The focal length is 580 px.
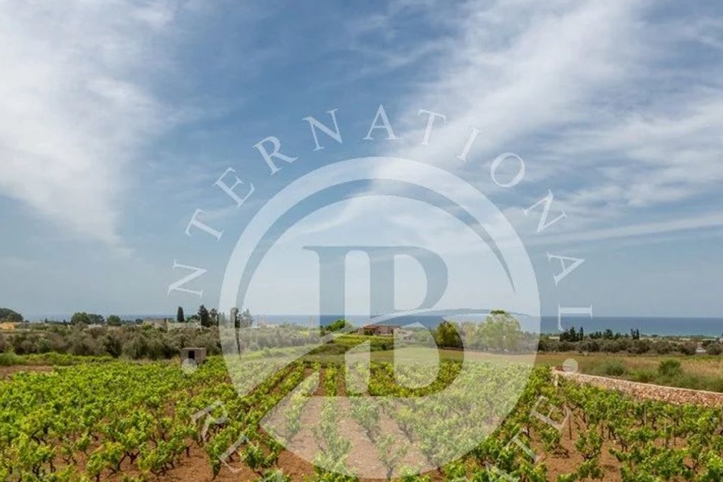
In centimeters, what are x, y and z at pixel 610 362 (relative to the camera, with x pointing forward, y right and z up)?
(3650, 1634, -815)

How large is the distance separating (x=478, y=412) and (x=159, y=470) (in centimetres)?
1016

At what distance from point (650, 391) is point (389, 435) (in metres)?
16.9

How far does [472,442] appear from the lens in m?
14.4

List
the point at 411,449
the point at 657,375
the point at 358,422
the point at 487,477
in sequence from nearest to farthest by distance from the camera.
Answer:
the point at 487,477 < the point at 411,449 < the point at 358,422 < the point at 657,375

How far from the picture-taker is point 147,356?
53.0 meters

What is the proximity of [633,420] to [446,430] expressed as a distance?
7.86 meters

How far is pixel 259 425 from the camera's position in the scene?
16.3m

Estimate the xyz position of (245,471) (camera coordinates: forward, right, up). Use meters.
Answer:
(13.55, -2.81, -5.69)

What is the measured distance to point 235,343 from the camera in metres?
56.5

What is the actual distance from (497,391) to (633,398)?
646cm

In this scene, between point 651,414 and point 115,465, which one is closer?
point 115,465

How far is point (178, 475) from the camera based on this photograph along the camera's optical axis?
44.0 ft

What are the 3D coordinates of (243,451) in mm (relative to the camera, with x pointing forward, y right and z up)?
(12447, -2600, -4758)

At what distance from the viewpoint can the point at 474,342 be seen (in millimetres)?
66652

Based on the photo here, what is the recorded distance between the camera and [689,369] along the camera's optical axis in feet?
105

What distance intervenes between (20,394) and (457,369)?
22950 mm

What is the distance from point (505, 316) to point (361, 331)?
60.3ft

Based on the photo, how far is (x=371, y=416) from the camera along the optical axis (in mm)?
18422

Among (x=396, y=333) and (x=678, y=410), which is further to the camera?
(x=396, y=333)

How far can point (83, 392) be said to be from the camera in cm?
2262

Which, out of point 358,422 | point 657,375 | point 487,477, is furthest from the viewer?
point 657,375

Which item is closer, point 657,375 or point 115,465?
point 115,465
